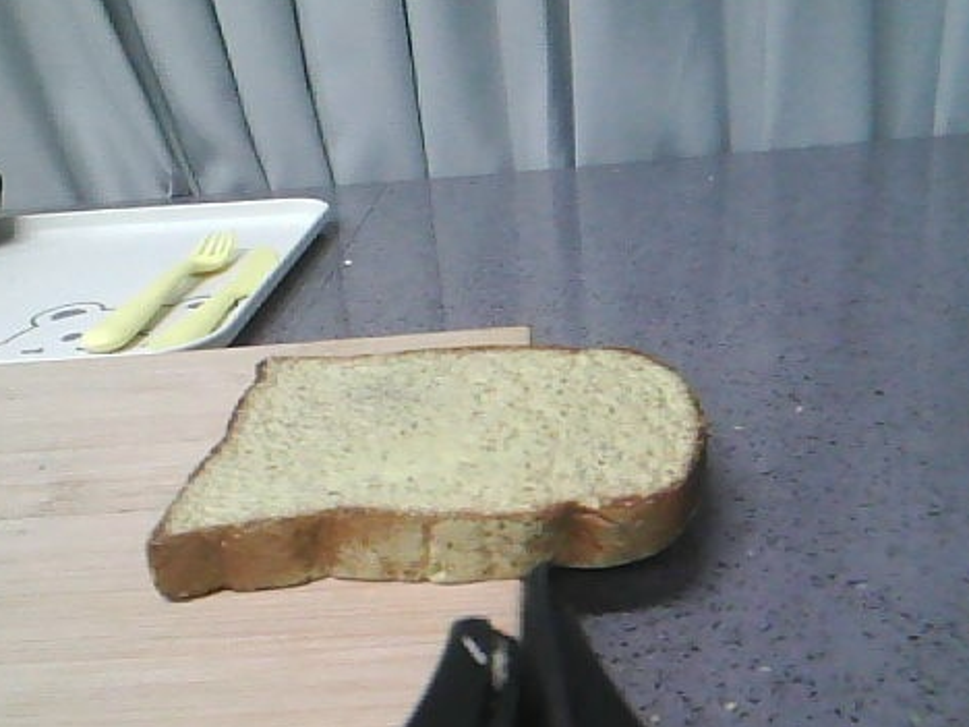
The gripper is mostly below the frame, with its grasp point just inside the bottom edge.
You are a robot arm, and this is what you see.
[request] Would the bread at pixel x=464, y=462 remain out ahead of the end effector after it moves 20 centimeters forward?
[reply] No.
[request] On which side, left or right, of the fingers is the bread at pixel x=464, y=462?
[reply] left
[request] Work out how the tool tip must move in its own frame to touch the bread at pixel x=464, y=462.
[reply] Left 1.3 centimeters / down 3.7 centimeters / forward 15.2 centimeters.
